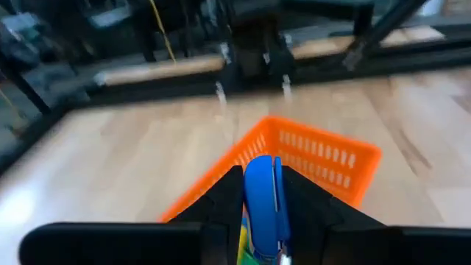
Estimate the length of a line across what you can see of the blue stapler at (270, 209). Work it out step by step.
True size ≈ 1.4 cm
Endpoints: (248, 212), (286, 207)
Size in the image = √((286 − 248)² + (212 − 207)²) = 38 px
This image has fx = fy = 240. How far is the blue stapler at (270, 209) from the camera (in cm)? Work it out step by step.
Depth = focal length × true size ÷ size in the image = 240 × 1.4 ÷ 38 = 8.8 cm
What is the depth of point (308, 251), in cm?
6.9
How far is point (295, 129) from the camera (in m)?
0.236
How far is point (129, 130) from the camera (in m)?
0.398
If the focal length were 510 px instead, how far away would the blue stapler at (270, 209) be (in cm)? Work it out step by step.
Depth = focal length × true size ÷ size in the image = 510 × 1.4 ÷ 38 = 18.8 cm
